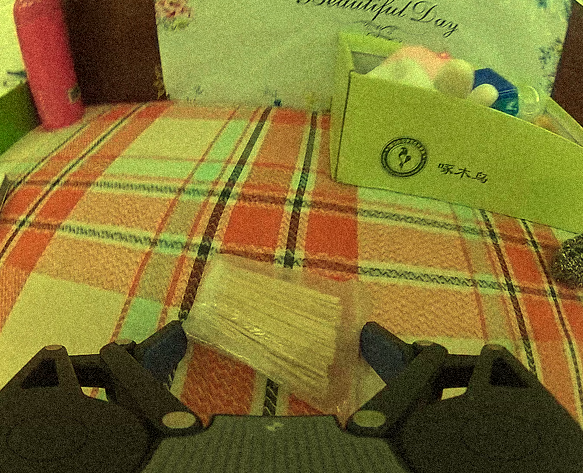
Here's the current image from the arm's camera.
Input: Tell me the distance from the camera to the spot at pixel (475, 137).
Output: It's roughly 7.6 in from the lens.
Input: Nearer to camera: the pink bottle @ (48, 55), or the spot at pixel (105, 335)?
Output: The closer one is the spot at pixel (105, 335).
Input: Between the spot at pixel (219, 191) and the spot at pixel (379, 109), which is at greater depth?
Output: The spot at pixel (219, 191) is further away.
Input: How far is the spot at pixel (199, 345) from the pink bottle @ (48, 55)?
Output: I get 14.7 in.
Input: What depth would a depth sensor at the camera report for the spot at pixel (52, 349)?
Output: Somewhere near 3.0 in.
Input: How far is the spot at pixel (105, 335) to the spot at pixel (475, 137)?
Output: My estimate is 10.3 in.
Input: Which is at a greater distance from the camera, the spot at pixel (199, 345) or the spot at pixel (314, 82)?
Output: The spot at pixel (314, 82).
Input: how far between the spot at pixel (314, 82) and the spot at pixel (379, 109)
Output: Roughly 6.7 in in a straight line.
